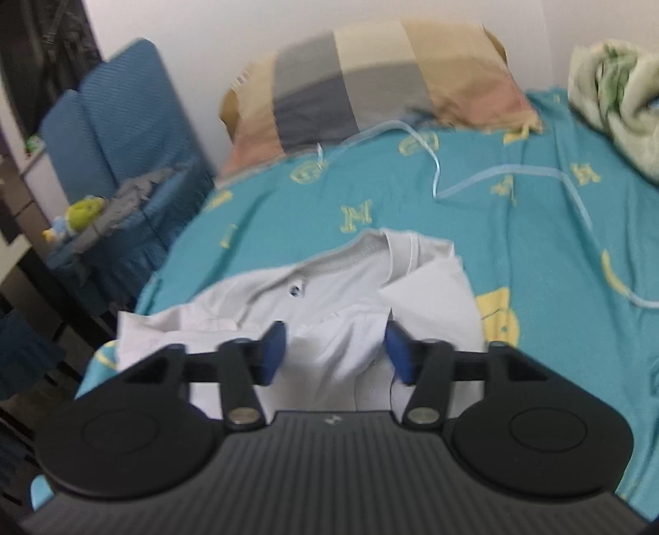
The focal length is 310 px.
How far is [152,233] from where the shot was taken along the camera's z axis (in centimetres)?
69.4

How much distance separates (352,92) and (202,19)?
62.9 cm

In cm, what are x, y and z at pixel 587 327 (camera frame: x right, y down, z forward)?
(20.1, 5.7, 17.7)

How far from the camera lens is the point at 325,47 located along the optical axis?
0.620 m

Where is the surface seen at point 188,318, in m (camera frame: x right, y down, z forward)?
(-0.139, 0.060, 0.263)

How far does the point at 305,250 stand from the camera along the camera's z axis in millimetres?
346

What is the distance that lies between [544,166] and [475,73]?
0.324 meters

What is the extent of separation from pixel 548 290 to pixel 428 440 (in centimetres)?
23.4

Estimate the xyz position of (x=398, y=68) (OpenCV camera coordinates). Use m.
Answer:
(0.138, -0.410, 0.571)

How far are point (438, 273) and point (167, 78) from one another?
108.5 centimetres

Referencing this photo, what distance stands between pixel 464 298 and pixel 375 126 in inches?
17.86

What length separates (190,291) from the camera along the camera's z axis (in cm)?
34.6

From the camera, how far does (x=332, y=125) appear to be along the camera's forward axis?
0.591 metres

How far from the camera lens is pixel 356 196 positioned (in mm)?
404

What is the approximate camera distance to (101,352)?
0.272 metres

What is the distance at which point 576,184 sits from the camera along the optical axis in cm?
30.7

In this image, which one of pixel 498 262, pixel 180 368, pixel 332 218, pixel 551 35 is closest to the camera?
pixel 180 368

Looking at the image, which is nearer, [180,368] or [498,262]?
[180,368]

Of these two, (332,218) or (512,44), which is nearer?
(332,218)

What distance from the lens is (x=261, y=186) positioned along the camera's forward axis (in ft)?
1.735

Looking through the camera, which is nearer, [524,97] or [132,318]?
[132,318]

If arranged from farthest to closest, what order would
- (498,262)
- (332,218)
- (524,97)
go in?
1. (524,97)
2. (332,218)
3. (498,262)

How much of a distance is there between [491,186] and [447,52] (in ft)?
1.451
